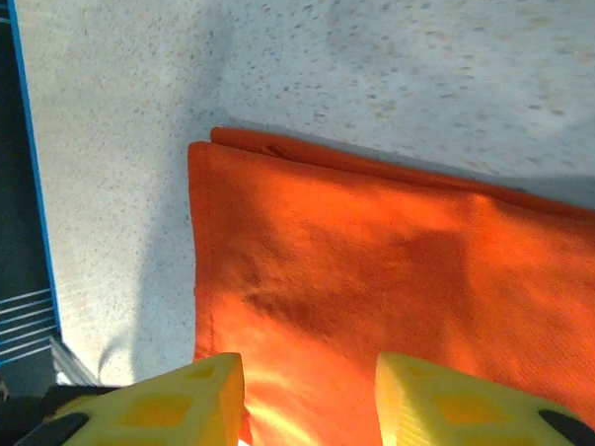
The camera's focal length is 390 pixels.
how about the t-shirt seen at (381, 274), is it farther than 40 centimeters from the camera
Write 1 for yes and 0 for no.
0
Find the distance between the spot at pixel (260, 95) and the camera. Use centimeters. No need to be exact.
24 centimeters
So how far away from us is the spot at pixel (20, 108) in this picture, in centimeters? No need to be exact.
61 centimeters
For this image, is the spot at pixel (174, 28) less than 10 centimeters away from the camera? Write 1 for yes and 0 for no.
0
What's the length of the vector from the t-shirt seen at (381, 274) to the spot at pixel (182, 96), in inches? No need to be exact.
8 inches
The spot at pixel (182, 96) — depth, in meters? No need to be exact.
0.30 meters
